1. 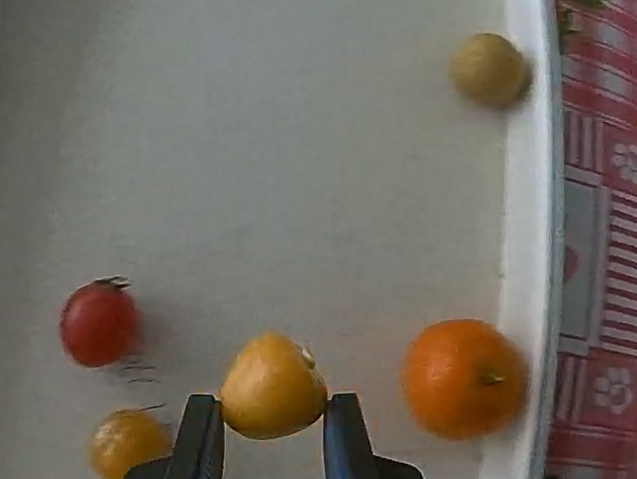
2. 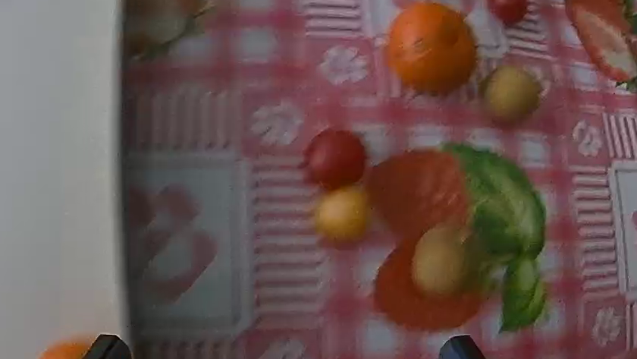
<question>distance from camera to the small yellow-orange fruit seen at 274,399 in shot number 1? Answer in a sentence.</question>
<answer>Along the camera's viewing axis, the small yellow-orange fruit seen at 274,399 in shot number 1 is 11.5 centimetres out.</answer>
